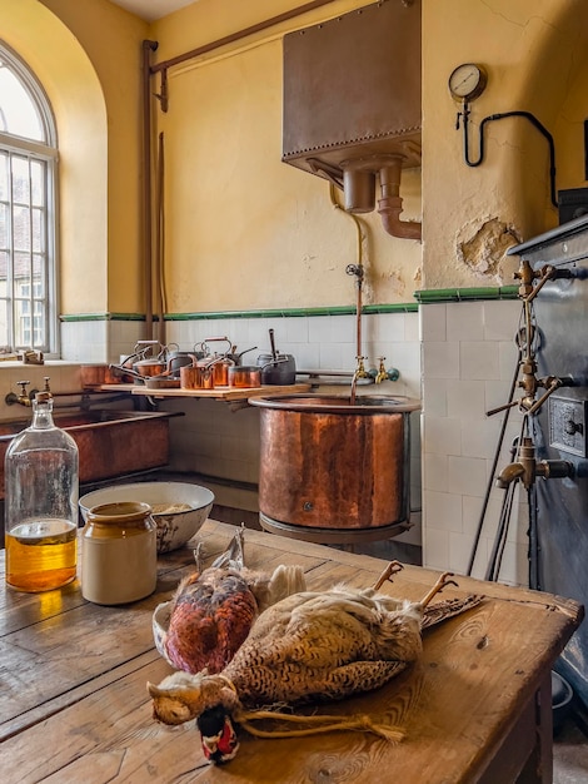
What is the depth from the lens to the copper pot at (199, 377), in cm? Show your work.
Opposite edges: (179, 378), (213, 378)
Physical size parallel to the image plane ≈ 18.8 cm
Size in pixels = 213 - 179 = 34 px
Focal length ≈ 580 px
Depth = focal length * physical size / size in pixels = 580 * 18.8 / 34 = 320.7 cm
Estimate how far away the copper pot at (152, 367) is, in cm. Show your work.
Opposite edges: (135, 369), (166, 363)
Physical size parallel to the image plane ≈ 19.3 cm
Size in pixels = sqrt((166 - 135)^2 + (369 - 363)^2) = 32 px
Depth = focal length * physical size / size in pixels = 580 * 19.3 / 32 = 349.8 cm
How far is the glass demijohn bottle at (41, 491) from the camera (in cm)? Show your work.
Opposite edges: (41, 393), (41, 592)
Physical size parallel to the image plane ≈ 34.9 cm
Size in pixels = 592 - 393 = 199 px
Depth = focal length * physical size / size in pixels = 580 * 34.9 / 199 = 101.7 cm
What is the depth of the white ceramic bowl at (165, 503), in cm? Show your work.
Opposite edges: (79, 503), (212, 507)
Physical size parallel to the image plane ≈ 27.0 cm
Size in pixels = sqrt((212 - 79)^2 + (507 - 503)^2) = 133 px
Depth = focal length * physical size / size in pixels = 580 * 27.0 / 133 = 117.7 cm
